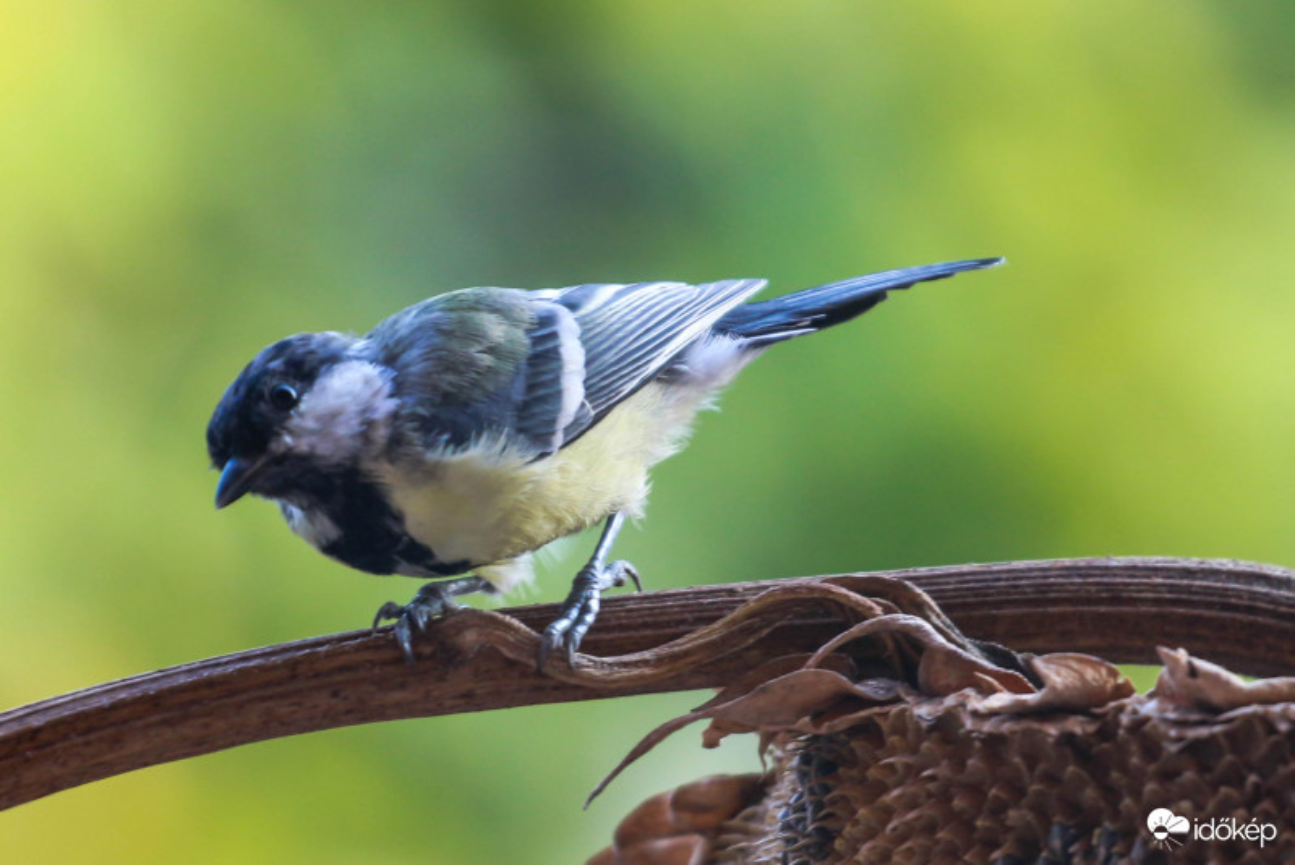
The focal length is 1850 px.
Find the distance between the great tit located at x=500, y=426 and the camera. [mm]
~296 millimeters
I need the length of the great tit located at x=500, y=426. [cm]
~13.0 centimeters
